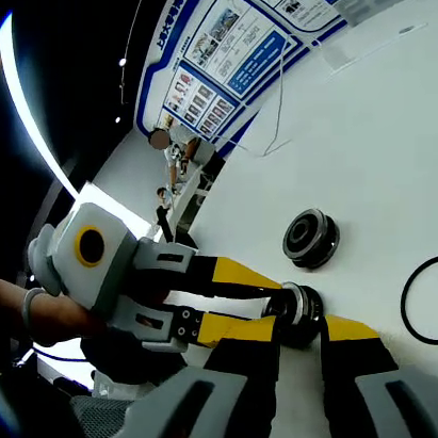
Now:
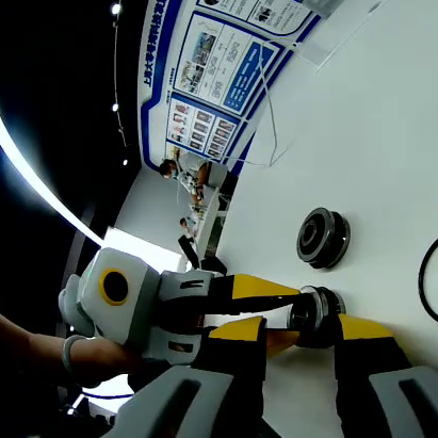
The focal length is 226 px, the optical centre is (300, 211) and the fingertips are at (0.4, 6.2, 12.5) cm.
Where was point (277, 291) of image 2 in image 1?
[259, 282]
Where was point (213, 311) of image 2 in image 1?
[186, 289]
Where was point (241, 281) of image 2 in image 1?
[224, 265]
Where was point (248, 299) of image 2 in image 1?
[229, 285]
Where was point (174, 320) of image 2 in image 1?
[144, 291]
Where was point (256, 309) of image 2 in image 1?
[232, 295]
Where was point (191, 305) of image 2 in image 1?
[165, 279]
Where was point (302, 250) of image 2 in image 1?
[288, 247]
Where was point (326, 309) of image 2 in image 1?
[306, 308]
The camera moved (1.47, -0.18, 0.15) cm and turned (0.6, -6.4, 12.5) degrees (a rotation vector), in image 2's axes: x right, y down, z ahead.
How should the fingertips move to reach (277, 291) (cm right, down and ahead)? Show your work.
Match in image 1: (259, 282)
Lens distortion: small
Corrected for the turn = (259, 282) rotated by (-0.6, 6.4, -12.5) degrees = (301, 288)
Shift in x = 301 - 277 = 24 px
Pixels from centre = 301 - 300 = 1 px
Depth = (focal length × move right - pixels from centre × move ahead) / shift = (226 × 1.47 - 1 × 0.15) / 24 = (332.22 - 0.15) / 24 = 332.07 / 24 = 13.8 cm
Right of the camera ≈ -1.5 cm
Down from the camera ≈ 5.1 cm
From the fingertips = (right, down, depth) - fingertips = (-1.5, 5.1, 13.8) - (0.4, 6.2, 12.5) = (-1.9, -1.1, 1.3) cm
Between the fingers? maybe
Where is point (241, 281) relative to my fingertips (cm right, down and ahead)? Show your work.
Match in image 1: (224, 265)
Lens distortion: small
Corrected for the turn = (224, 265) rotated by (-0.6, 6.4, -12.5) degrees = (264, 278)
Shift in x = 264 - 241 = 23 px
Pixels from centre = 264 - 300 = -36 px
Depth = (focal length × move right - pixels from centre × move ahead) / shift = (226 × 1.47 - (-36) × 0.15) / 23 = (332.22 - (-5.4)) / 23 = 337.62 / 23 = 14.7 cm
Right of the camera ≈ -4.1 cm
Down from the camera ≈ 4.9 cm
From the fingertips = (right, down, depth) - fingertips = (-4.1, 4.9, 14.7) - (0.4, 6.2, 12.5) = (-4.5, -1.3, 2.2) cm
Between the fingers? no
